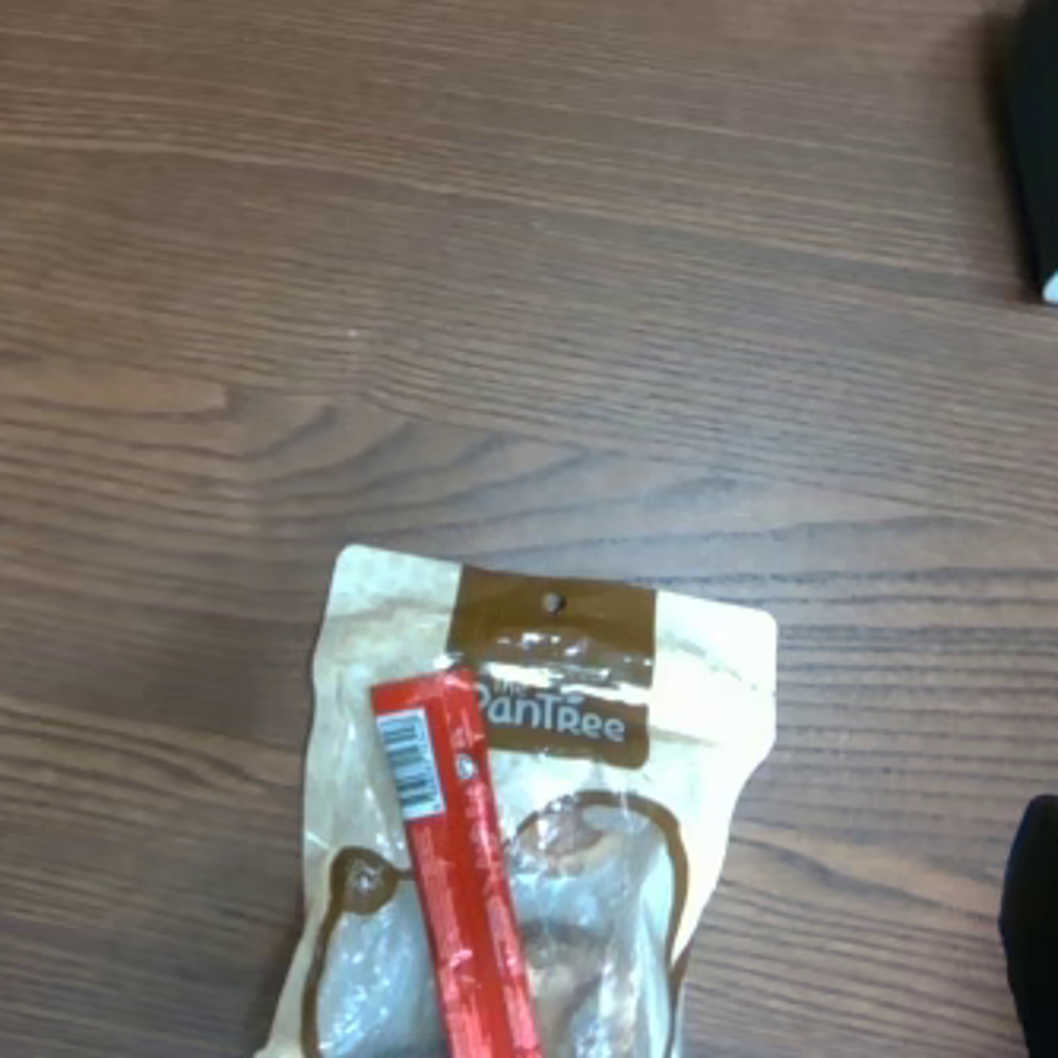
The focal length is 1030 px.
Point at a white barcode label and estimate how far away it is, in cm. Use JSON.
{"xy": [400, 726], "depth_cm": 32.7}
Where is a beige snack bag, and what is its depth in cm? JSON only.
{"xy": [625, 673], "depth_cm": 34.6}
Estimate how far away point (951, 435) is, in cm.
37.8
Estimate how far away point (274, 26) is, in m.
0.405
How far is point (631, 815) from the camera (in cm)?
33.2
